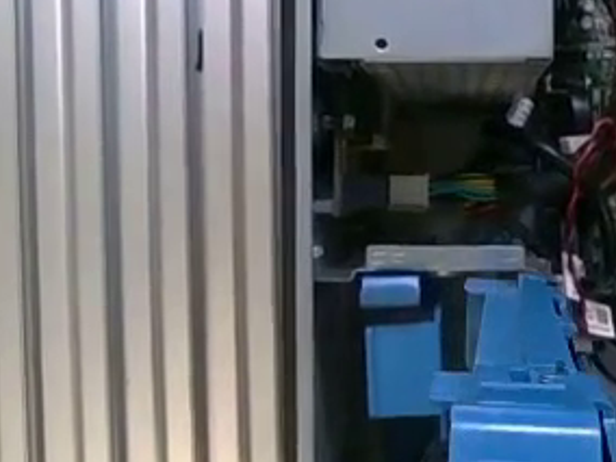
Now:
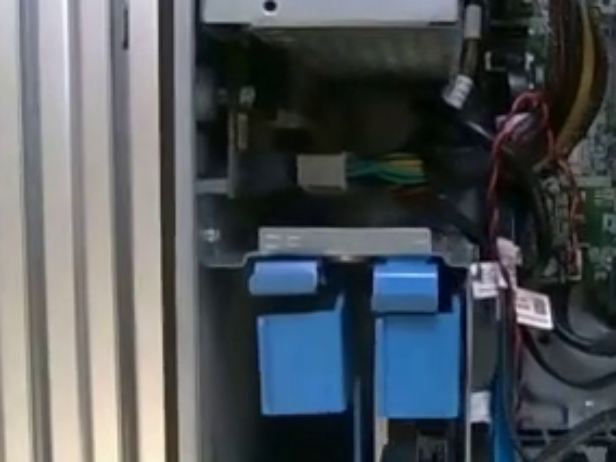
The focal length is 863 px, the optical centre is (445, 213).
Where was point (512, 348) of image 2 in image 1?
[581, 355]
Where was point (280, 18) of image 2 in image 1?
[391, 55]
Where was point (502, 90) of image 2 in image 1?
[564, 111]
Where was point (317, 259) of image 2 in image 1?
[418, 274]
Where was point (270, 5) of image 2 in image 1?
[381, 43]
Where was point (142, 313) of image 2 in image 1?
[215, 321]
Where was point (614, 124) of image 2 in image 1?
out of view
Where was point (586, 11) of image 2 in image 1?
out of view
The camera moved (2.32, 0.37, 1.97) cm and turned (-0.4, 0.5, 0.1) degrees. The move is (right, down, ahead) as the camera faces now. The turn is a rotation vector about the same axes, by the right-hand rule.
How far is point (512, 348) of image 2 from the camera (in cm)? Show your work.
In image 1: (581, 355)
Lens distortion: small
Corrected for the turn = (581, 355) rotated by (0.4, -0.5, -0.1) degrees = (573, 348)
Disparity in x = 573 - 512 = 61 px
Pixels from centre = 573 - 445 = 128 px
Depth = (focal length * move right - pixels from centre * move ahead) / disparity = (863 * 2.32 - 128 * 1.97) / 61 = (2002.16 - 252.16) / 61 = 1750 / 61 = 28.7 cm
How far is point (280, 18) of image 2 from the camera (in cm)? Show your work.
In image 1: (391, 55)
Lens distortion: small
Corrected for the turn = (391, 55) rotated by (0.4, -0.5, -0.1) degrees = (383, 49)
Disparity in x = 383 - 280 = 103 px
Pixels from centre = 383 - 445 = -62 px
Depth = (focal length * move right - pixels from centre * move ahead) / disparity = (863 * 2.32 - (-62) * 1.97) / 103 = (2002.16 - (-122.14)) / 103 = 2124.3 / 103 = 20.6 cm
